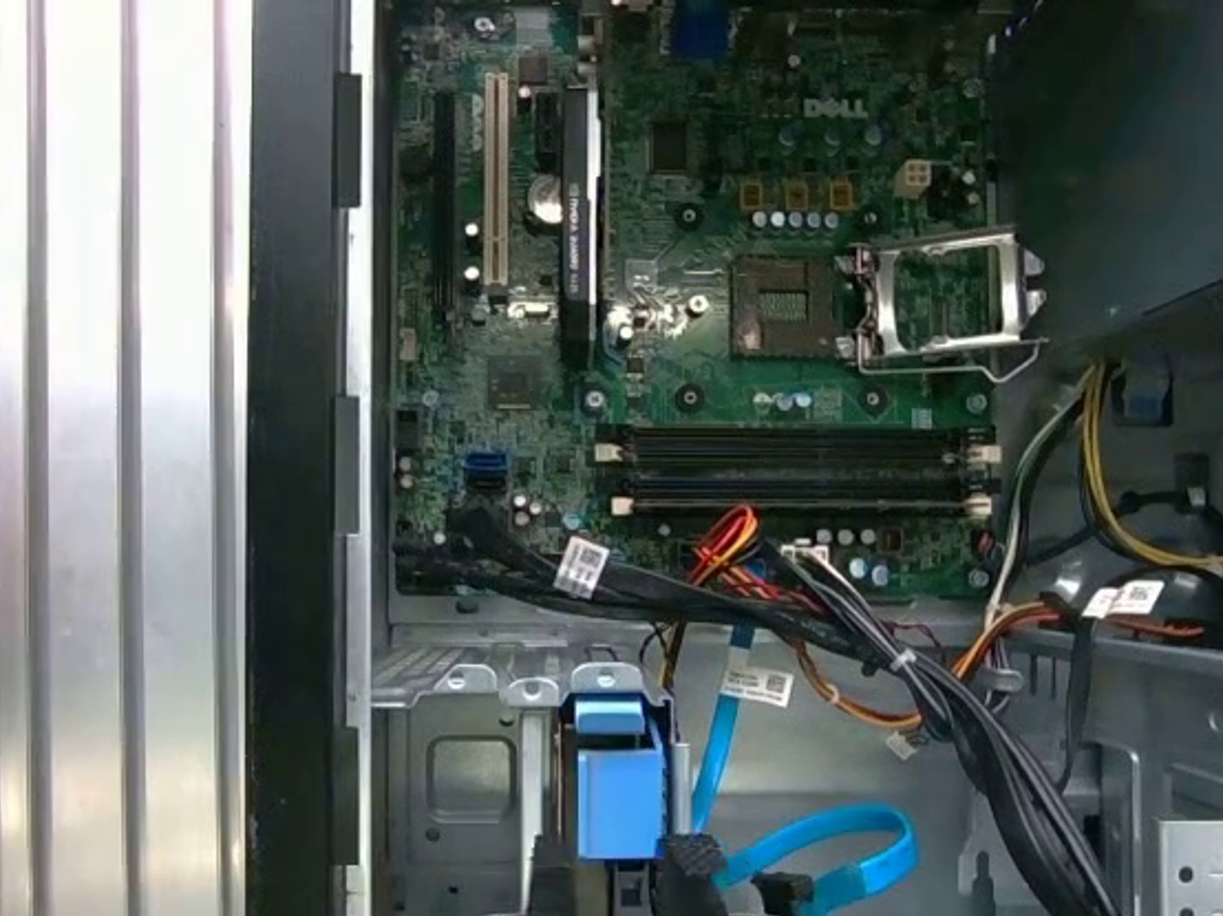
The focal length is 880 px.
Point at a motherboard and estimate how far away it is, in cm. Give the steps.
Location: (654, 197)
Edges: (397, 285), (999, 308)
Size in pixels = √((999 − 397)² + (308 − 285)²) = 602 px
Actual size ≈ 24.3 cm
Distance from the camera = focal length × actual size ÷ size in pixels = 880 × 24.3 ÷ 602 = 35.5 cm
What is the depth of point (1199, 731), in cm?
24.5
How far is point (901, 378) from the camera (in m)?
0.359
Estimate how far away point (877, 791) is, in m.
0.372
